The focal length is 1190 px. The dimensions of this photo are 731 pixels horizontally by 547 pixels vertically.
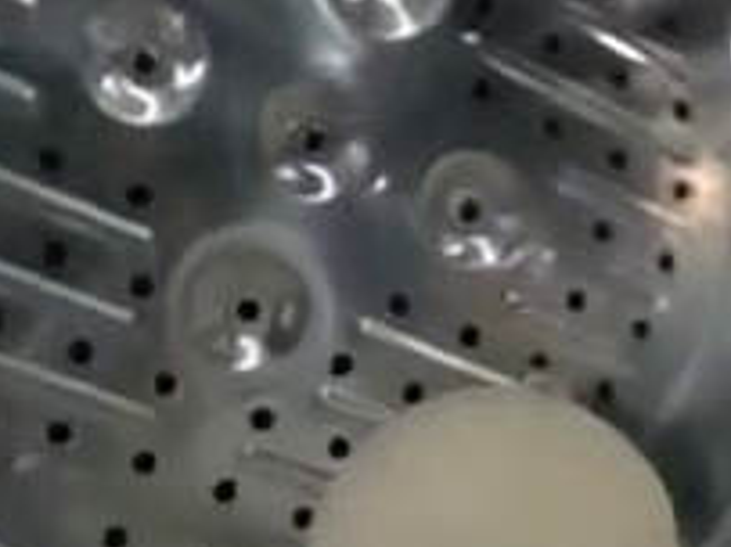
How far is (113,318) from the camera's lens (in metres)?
0.334

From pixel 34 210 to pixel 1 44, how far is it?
0.143 feet

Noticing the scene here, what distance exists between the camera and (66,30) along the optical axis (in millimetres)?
328

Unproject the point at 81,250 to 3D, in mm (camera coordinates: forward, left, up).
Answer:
(331, 77, 6)

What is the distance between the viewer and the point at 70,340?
332mm

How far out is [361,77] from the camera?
0.348 metres

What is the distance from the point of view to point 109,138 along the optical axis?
0.331 metres

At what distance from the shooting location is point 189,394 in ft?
1.115

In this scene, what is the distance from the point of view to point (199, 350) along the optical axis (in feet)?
1.114

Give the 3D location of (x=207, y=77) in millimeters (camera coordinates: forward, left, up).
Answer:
(337, 43, 54)

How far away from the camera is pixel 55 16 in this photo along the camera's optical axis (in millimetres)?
327

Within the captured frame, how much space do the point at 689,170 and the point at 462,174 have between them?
0.240ft

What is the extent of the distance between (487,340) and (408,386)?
0.028 m

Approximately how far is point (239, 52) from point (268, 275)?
6.3cm

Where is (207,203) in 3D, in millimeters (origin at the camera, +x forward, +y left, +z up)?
(338, 44, 19)

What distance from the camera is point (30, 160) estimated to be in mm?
327

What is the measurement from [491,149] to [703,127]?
69 millimetres
